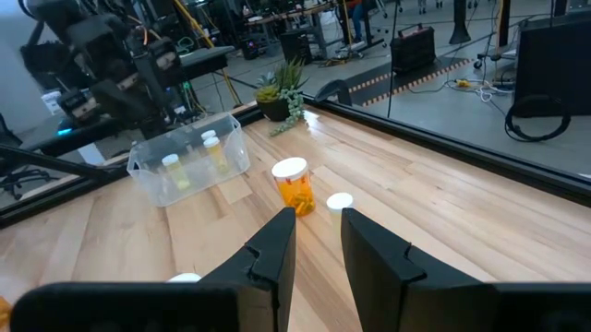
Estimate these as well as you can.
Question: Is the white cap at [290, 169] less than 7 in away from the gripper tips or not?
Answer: nope

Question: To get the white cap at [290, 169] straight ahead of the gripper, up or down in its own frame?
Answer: down

